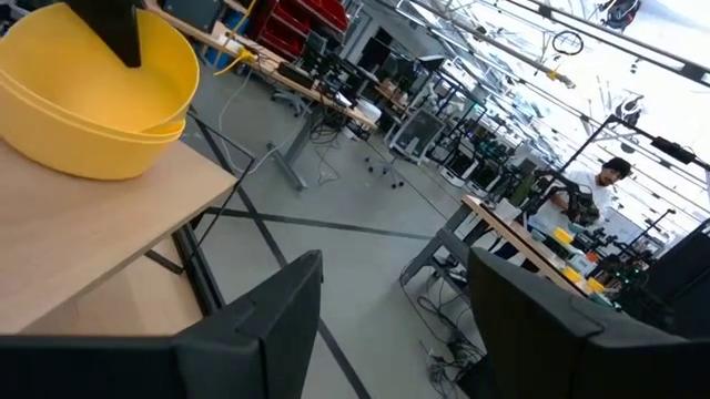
hand move to the yellow mini bowl @ [77, 140] - 0.20 m to the left / 0.01 m up / 0.14 m forward.
